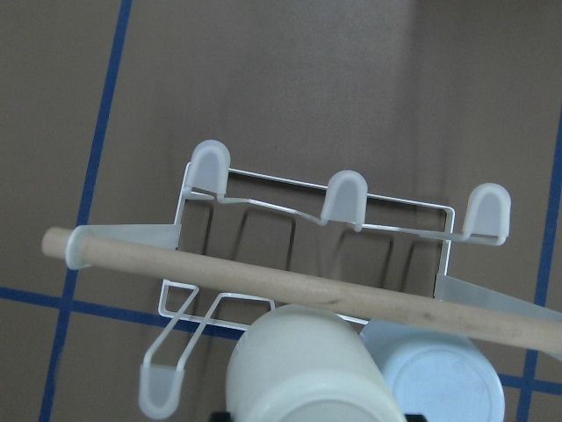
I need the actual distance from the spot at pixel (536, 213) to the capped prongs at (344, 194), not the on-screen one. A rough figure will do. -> They're about 24 centimetres apart.
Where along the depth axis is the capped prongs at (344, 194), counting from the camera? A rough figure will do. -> I'd estimate 20 centimetres.
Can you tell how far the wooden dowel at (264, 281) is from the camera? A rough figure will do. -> It's 18 centimetres away.
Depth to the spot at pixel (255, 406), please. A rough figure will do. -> Roughly 13 centimetres from the viewpoint.
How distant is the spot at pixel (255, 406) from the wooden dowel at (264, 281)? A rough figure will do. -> 6 centimetres or so.
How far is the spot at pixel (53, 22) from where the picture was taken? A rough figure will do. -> Close to 36 centimetres.
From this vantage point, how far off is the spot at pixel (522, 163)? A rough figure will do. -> The spot at pixel (522, 163) sits about 35 centimetres away.
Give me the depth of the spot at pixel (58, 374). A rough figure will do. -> Close to 35 centimetres.
